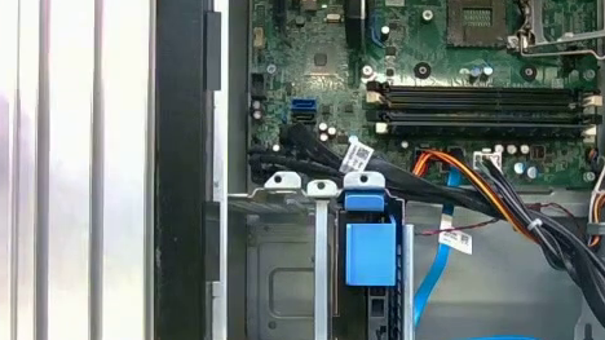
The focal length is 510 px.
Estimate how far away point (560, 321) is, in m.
0.378
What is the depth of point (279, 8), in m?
0.351
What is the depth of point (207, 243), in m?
0.202
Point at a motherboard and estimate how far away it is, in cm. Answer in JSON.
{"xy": [389, 39], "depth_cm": 35.7}
